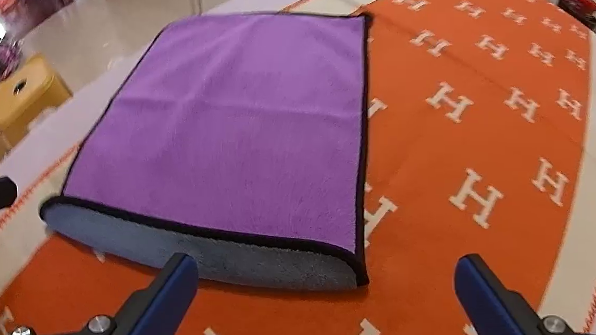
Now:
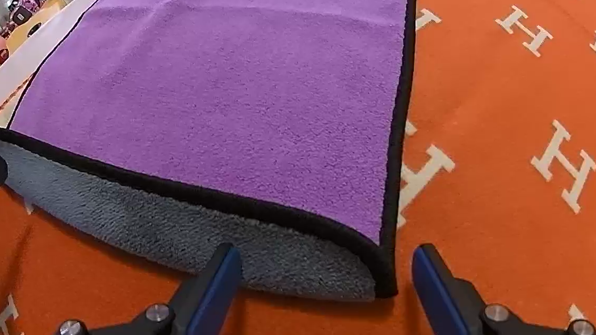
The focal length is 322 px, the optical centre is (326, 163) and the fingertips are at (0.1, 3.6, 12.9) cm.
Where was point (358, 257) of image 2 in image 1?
[345, 262]
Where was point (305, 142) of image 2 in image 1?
[305, 202]
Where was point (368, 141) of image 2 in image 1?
[343, 198]
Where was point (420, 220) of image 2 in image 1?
[378, 241]
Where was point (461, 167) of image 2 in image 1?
[401, 207]
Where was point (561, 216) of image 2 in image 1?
[473, 231]
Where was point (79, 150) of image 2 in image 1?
[147, 213]
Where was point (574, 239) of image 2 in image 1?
[484, 244]
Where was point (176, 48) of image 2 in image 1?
[205, 137]
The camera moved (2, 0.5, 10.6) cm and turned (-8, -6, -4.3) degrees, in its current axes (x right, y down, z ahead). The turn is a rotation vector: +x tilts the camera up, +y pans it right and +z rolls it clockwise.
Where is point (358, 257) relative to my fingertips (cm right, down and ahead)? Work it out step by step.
Same point in image 1: (345, 262)
Lens distortion: too large to triangulate
Depth by eye ~ 11.2 cm
Right of the camera ~ 1.2 cm
Down from the camera ~ 3.4 cm
Offset = (right, down, depth) - fingertips = (1.2, 3.4, 11.2) - (0.1, 3.6, 12.9) = (1.1, -0.2, -1.7) cm
Would the fingertips close on that exact spot? yes
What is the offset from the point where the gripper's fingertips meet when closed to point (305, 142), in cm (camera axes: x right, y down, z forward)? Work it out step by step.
Same point in image 1: (305, 202)
Lens distortion: small
Without the rotation = (305, 202) rotated by (8, 6, 4.3) degrees = (338, 156)
Disparity in x = 338 - 305 = 33 px
Pixels from centre = 338 - 326 = 12 px
Depth = (focal length * move right - pixels from centre * move ahead) / disparity = (322 * 2 - 12 * 10.6) / 33 = (644 - 127.2) / 33 = 516.8 / 33 = 15.7 cm
Right of the camera = (x - centre x) * depth / focal length = (305 - 326) * 15.7 / 322 = -1.0 cm
Down from the camera = (y - centre y) * depth / focal length = (142 - 163) * 15.7 / 322 = -1.0 cm
Offset = (right, down, depth) - fingertips = (-1.0, -1.0, 15.7) - (0.1, 3.6, 12.9) = (-1.1, -4.6, 2.8) cm
Would the fingertips close on that exact spot? no
